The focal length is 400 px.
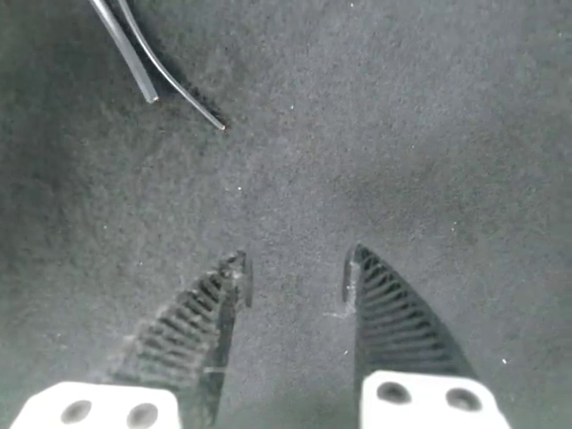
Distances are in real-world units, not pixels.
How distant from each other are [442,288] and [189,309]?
12.8 cm

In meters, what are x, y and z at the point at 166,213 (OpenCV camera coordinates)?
(-0.048, 0.002, 0.171)

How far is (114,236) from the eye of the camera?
0.173 metres

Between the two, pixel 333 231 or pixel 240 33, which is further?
pixel 333 231

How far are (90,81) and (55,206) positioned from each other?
53 mm

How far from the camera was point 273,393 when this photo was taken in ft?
0.652

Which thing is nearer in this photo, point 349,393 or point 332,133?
point 332,133

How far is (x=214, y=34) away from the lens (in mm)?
152

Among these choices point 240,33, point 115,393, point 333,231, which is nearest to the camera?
point 115,393

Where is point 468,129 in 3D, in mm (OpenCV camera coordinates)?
(76, -32, 165)

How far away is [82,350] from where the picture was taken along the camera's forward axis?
0.621 ft

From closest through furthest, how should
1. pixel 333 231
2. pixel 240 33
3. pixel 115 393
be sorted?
pixel 115 393
pixel 240 33
pixel 333 231

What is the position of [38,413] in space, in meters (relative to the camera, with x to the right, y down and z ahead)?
(-0.043, 0.036, 0.072)

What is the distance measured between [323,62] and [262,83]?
0.081 feet

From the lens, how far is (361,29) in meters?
0.153

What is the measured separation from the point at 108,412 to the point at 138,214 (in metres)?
0.108

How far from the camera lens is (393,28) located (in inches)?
6.04

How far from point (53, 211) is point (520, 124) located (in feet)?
0.639

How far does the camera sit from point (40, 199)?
0.551 feet

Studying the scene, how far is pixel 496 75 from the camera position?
16.0cm

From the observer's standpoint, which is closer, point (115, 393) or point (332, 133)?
point (115, 393)

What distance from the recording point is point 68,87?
0.511ft
